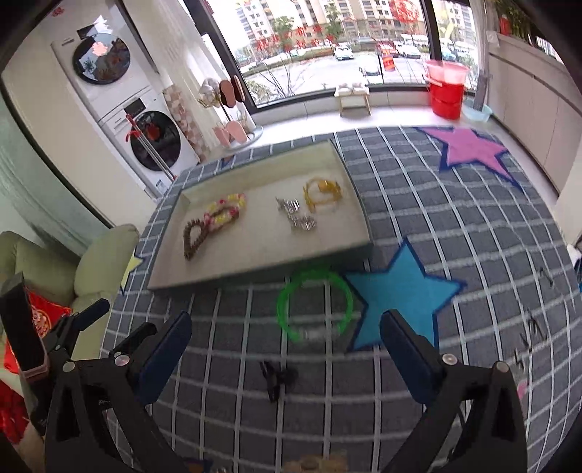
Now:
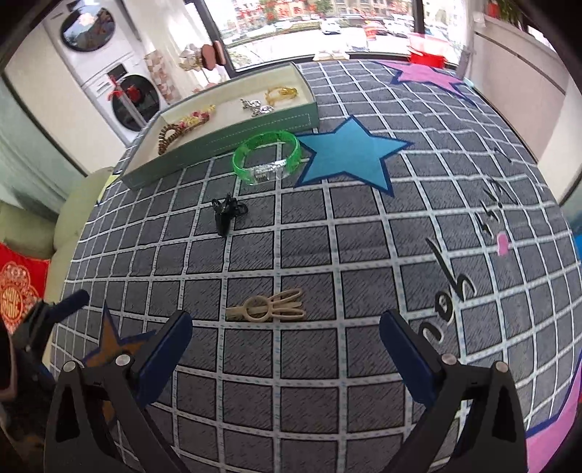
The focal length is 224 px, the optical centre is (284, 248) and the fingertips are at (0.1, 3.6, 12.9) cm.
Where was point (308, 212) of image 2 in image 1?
[358, 384]
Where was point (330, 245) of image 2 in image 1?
[375, 419]
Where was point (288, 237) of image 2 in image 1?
[338, 410]
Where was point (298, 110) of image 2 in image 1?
[352, 251]
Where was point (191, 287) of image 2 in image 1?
[246, 437]
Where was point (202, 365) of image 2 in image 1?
out of view
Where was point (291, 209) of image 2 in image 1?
[342, 380]
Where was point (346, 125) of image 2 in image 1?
[400, 257]
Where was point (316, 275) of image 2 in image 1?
[360, 443]
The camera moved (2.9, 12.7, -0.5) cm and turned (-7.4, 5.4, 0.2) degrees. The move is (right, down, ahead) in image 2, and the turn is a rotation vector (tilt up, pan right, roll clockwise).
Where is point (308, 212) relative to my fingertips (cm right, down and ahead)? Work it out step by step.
Match in image 1: (358, 384)
Lens distortion: too large to triangulate
Estimated depth ≈ 18.4 cm
Right of the camera = (x - centre x) × depth / focal length = (308 - 284) × 18.4 / 224 = 2.0 cm
Down from the camera = (y - centre y) × depth / focal length = (212 - 248) × 18.4 / 224 = -3.0 cm
From the fingertips = (right, down, depth) - fingertips = (2.0, -3.0, 18.4) - (0.1, 3.6, 12.9) = (1.9, -6.6, 5.5) cm
Between the fingers? no
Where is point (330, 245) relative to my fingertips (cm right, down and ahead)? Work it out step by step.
Match in image 1: (375, 419)
Lens distortion: too large to triangulate
Estimated depth ≈ 16.6 cm
Right of the camera = (x - centre x) × depth / focal length = (330 - 284) × 16.6 / 224 = 3.4 cm
Down from the camera = (y - centre y) × depth / focal length = (245 - 248) × 16.6 / 224 = -0.2 cm
From the fingertips = (right, down, depth) - fingertips = (3.4, -0.2, 16.6) - (0.1, 3.6, 12.9) = (3.3, -3.8, 3.7) cm
Between the fingers? no
